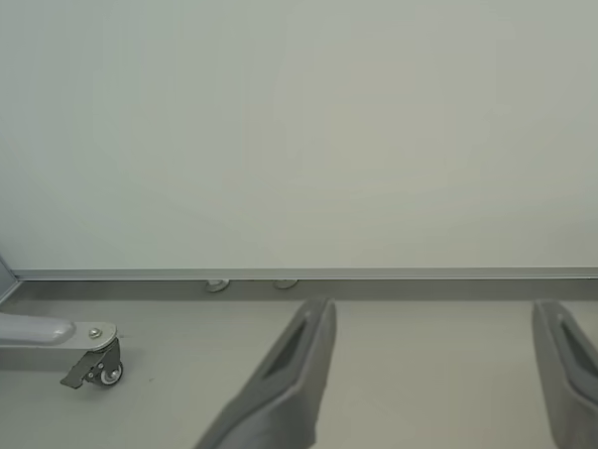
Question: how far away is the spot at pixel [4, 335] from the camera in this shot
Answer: The depth is 69.9 centimetres.

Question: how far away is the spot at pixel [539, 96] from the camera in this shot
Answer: The depth is 49.0 centimetres.

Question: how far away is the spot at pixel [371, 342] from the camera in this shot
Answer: The depth is 66.3 centimetres.

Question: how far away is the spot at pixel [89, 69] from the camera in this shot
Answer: The depth is 60.9 centimetres.

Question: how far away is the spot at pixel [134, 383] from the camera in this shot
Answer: The depth is 70.1 centimetres.

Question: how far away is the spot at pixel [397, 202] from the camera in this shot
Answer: The depth is 60.6 centimetres.

